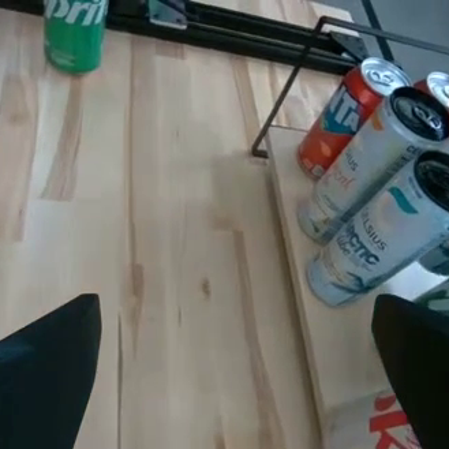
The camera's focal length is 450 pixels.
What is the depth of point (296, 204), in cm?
45.6
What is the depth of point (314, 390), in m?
0.371
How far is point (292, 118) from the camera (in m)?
0.596
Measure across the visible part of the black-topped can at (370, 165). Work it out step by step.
Physical size: about 15.7 cm
Edges: (305, 231), (436, 100)
Size in pixels = sqrt((436 - 305)^2 + (231 - 100)^2) = 185 px
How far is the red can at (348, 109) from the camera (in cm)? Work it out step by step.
Physical size: about 12.6 cm
Edges: (299, 161), (392, 64)
Size in pixels = sqrt((392 - 299)^2 + (161 - 64)^2) = 134 px
Depth = focal length * physical size / size in pixels = 450 * 12.6 / 134 = 42.3 cm
